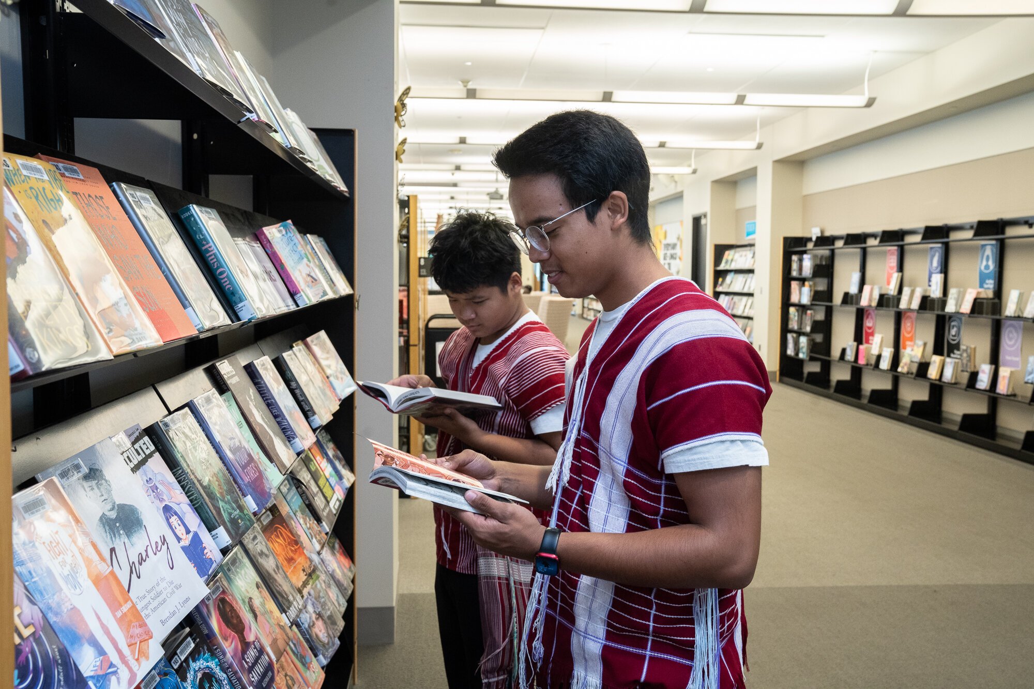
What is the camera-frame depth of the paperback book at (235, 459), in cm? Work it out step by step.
Edges: (199, 395), (266, 506)
Real size parallel to the image plane ≈ 23.3 cm
Size in the image = √((266 − 199)² + (506 − 395)²) = 130 px
Focal length ≈ 730 px
Distance from the camera = focal length × real size / size in the image = 730 × 23.3 / 130 = 130.8 cm
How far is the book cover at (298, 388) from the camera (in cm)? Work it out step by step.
Edges: (281, 354), (321, 426)
Real size parallel to the image plane ≈ 21.1 cm
Size in the image = √((321 − 281)² + (426 − 354)²) = 82 px
Distance from the camera = focal length × real size / size in the image = 730 × 21.1 / 82 = 187.8 cm
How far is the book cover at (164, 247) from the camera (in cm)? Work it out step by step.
Edges: (129, 184), (215, 327)
Real size parallel to the image plane ≈ 26.4 cm
Size in the image = √((215 − 129)² + (327 − 184)²) = 167 px
Distance from the camera = focal length × real size / size in the image = 730 × 26.4 / 167 = 115.4 cm
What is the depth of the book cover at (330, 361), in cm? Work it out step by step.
Edges: (313, 334), (349, 394)
Real size parallel to the image plane ≈ 21.5 cm
Size in the image = √((349 − 313)² + (394 − 334)²) = 70 px
Distance from the camera = focal length × real size / size in the image = 730 × 21.5 / 70 = 224.2 cm
